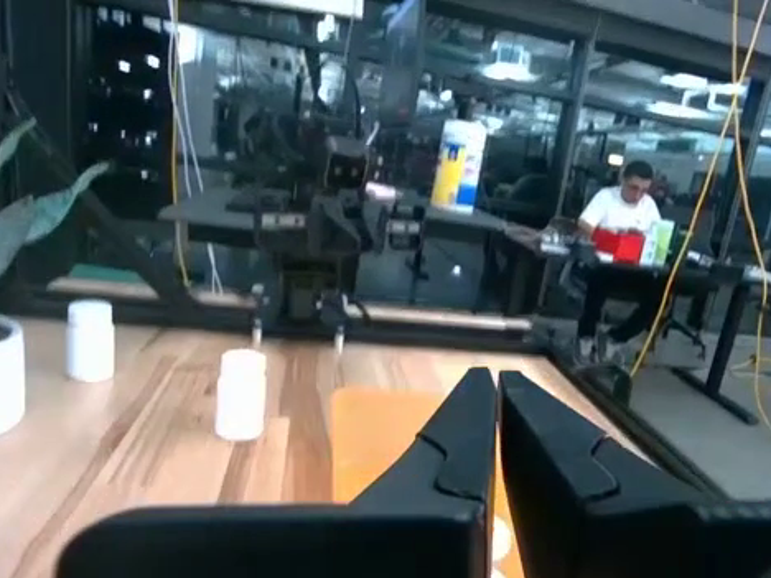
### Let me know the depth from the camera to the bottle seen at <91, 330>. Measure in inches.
That's 20.4 in.

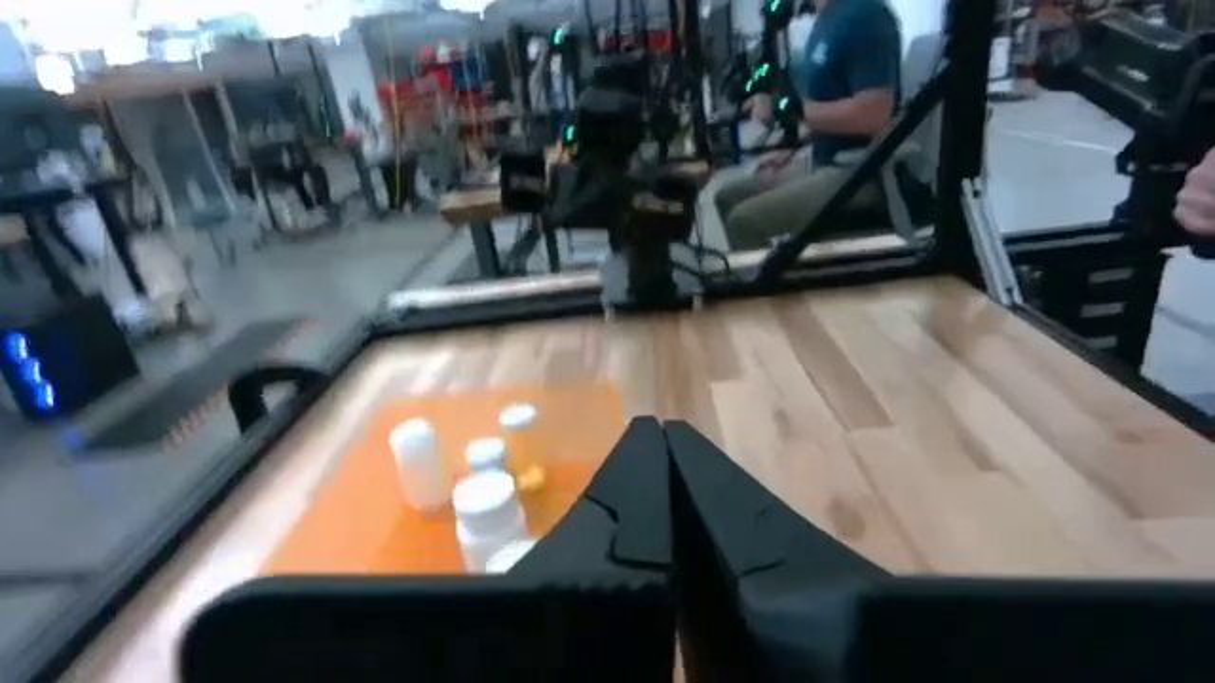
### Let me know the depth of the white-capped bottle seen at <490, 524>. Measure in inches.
That's 13.3 in.

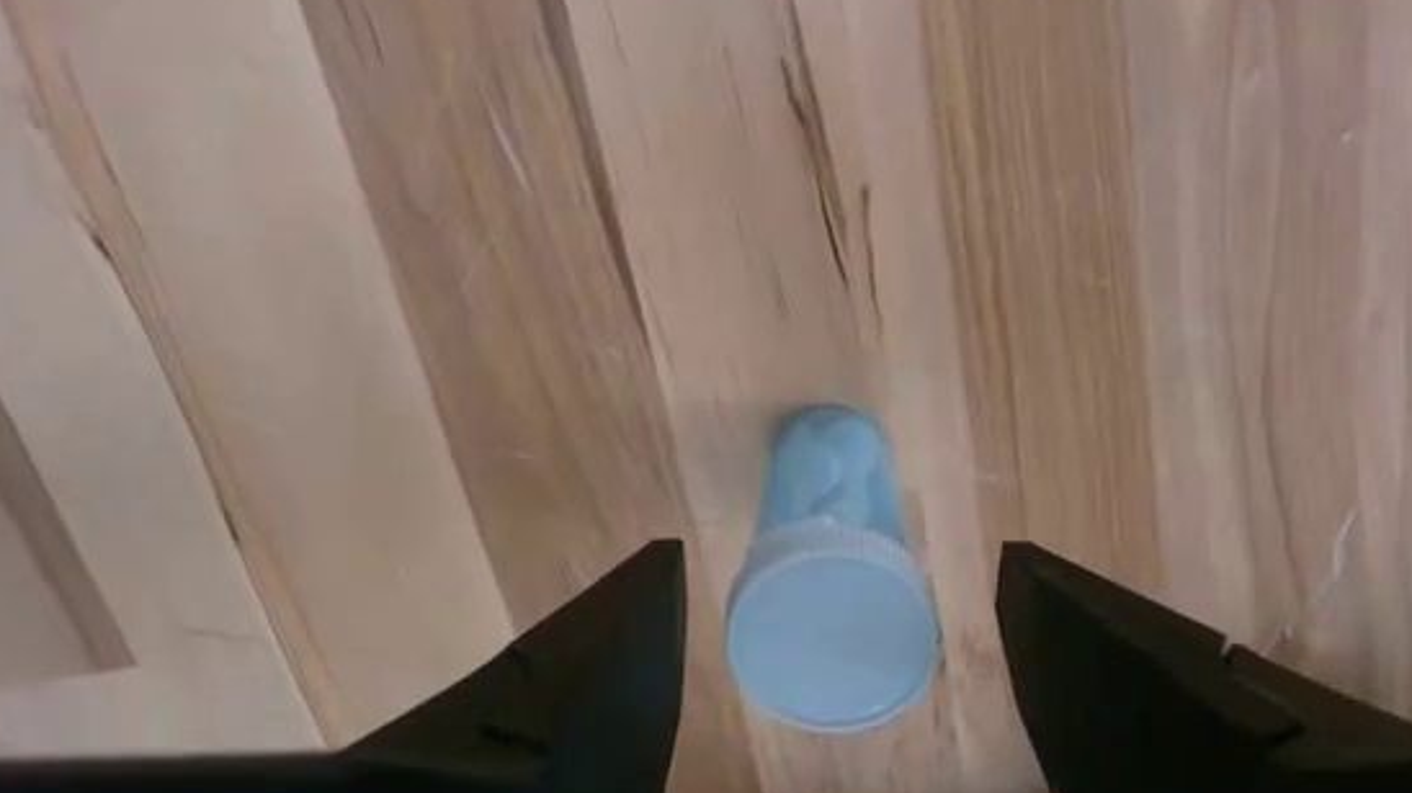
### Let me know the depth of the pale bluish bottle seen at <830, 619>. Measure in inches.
That's 4.0 in.

